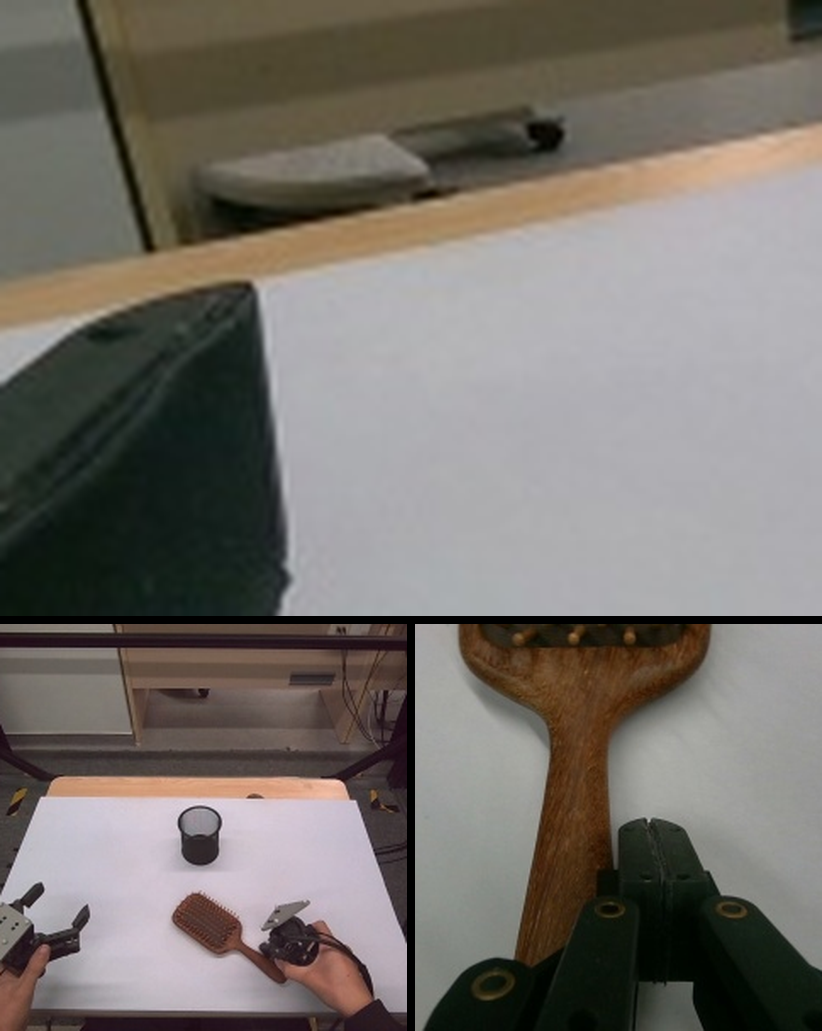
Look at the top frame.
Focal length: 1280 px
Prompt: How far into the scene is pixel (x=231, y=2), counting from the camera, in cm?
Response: 145.2

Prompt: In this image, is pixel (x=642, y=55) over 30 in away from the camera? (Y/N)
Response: Y

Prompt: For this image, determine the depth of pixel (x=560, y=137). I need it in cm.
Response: 229.2

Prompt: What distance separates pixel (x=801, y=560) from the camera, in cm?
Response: 27.8

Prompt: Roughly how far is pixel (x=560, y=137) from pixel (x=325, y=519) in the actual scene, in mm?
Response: 2016

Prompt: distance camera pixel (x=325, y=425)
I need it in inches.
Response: 14.6

